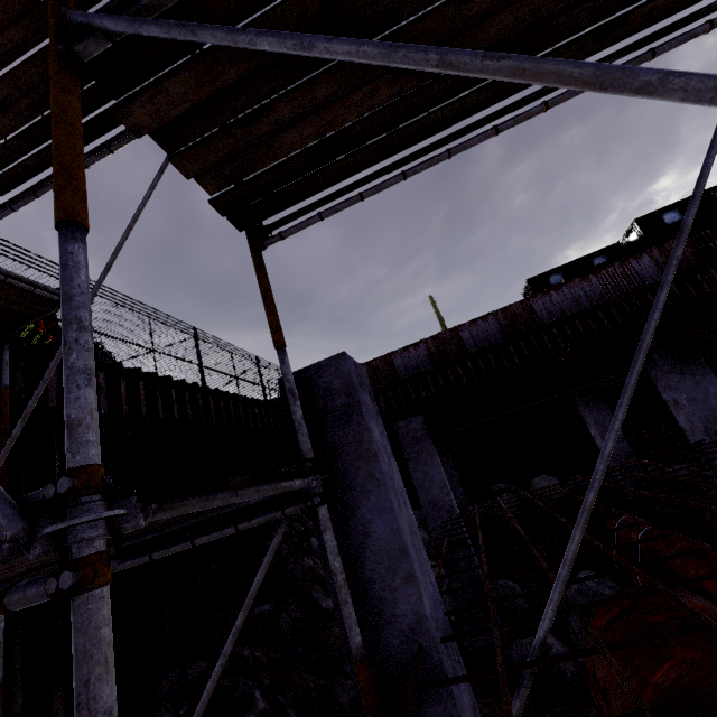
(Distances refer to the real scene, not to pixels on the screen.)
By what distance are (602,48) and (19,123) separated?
5.05m

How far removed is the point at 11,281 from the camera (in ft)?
16.3

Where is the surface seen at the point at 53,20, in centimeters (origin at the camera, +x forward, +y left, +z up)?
(157, 134, 148)

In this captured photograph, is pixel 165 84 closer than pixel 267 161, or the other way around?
pixel 165 84

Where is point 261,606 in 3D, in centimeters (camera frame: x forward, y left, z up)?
(786, 212, -544)

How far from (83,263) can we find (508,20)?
8.43 ft

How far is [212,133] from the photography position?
2188mm

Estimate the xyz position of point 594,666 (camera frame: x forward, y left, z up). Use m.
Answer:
(2.72, -1.79, -2.34)

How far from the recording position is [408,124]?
2.49m

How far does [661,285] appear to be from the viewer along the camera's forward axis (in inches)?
81.5

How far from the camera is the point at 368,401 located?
2.95 metres

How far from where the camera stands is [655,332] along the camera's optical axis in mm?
6629

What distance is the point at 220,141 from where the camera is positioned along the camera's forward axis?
222cm

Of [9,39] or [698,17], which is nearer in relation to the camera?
[698,17]

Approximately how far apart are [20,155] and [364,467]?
475 centimetres

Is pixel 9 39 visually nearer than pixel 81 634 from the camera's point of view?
No

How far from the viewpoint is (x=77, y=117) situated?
143 centimetres

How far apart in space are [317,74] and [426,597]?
327 centimetres

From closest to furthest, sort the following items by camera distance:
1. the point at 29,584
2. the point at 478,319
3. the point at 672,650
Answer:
1. the point at 29,584
2. the point at 672,650
3. the point at 478,319

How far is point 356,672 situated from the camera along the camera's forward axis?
1957 millimetres

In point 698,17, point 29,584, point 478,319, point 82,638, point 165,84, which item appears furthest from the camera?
point 478,319

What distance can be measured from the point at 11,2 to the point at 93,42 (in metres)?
2.47

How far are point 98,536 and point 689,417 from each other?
8482mm
